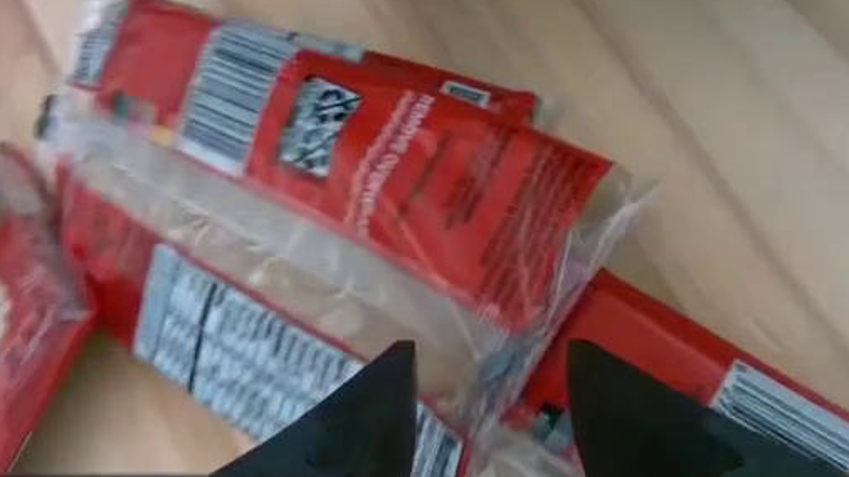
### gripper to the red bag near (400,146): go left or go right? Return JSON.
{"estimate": "left"}

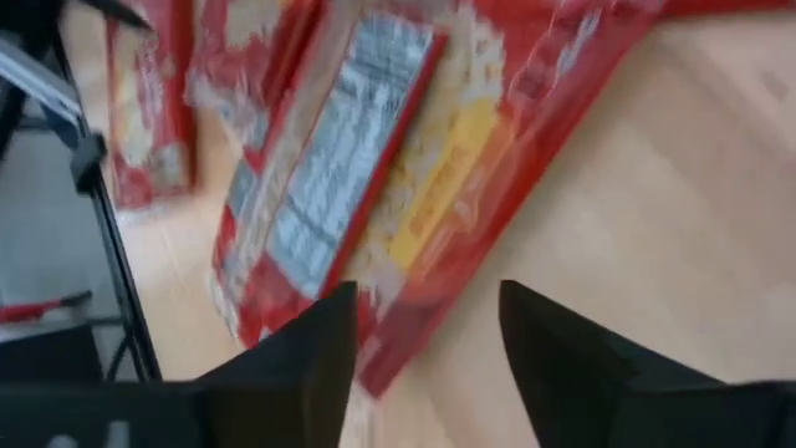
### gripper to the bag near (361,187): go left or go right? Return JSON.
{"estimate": "left"}

